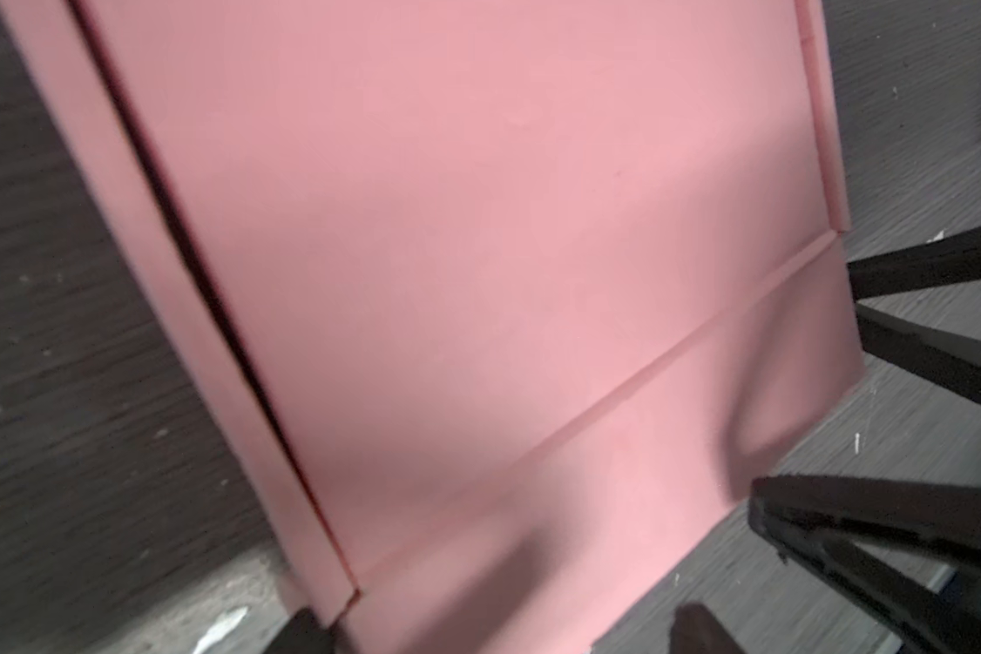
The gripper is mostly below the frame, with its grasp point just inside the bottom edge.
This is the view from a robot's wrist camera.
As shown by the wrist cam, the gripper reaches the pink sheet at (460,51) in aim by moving up.
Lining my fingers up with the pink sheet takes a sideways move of 0.2in to the left.
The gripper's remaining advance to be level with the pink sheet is 1.6in.
